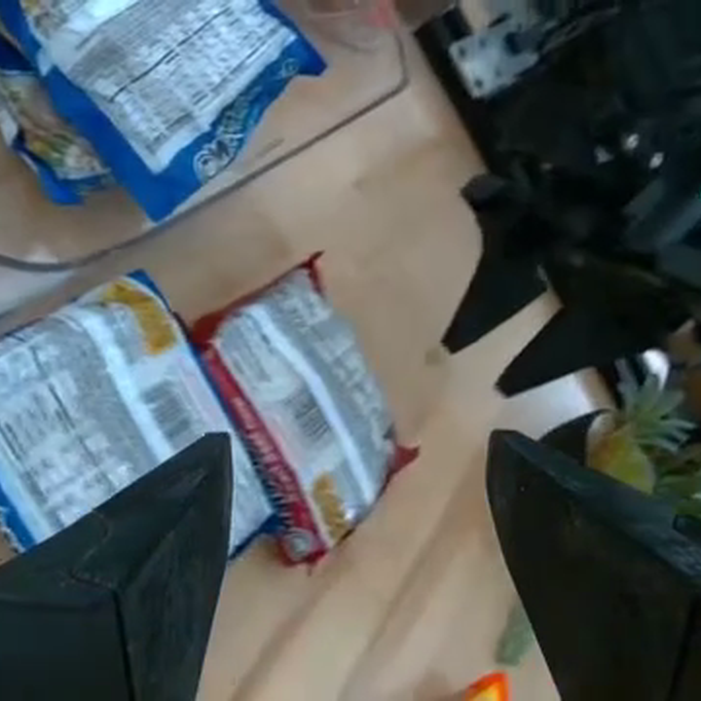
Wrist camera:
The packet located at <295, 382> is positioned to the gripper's left.
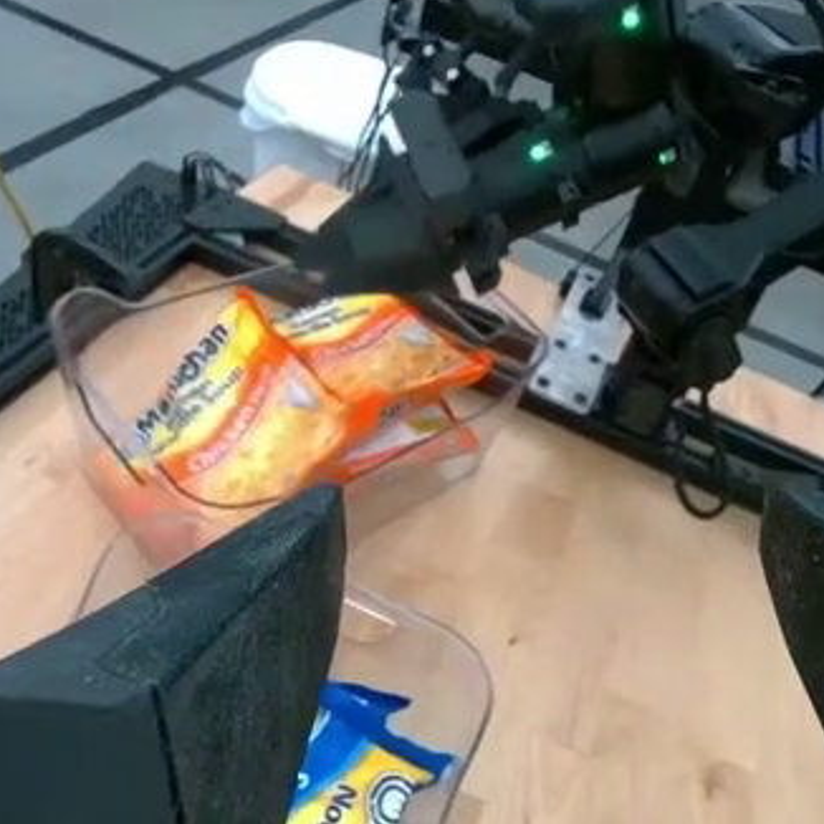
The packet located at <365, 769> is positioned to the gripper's left.
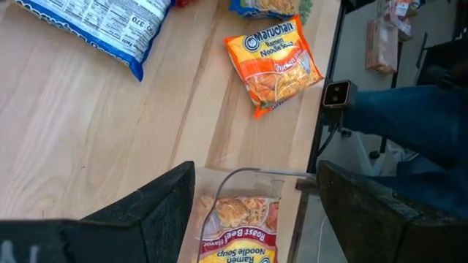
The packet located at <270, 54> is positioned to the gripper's right.
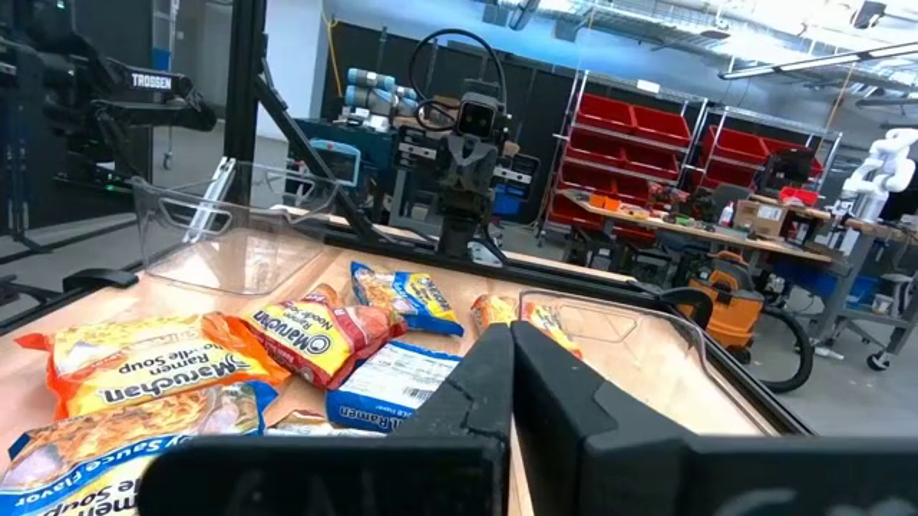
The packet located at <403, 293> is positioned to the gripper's left.
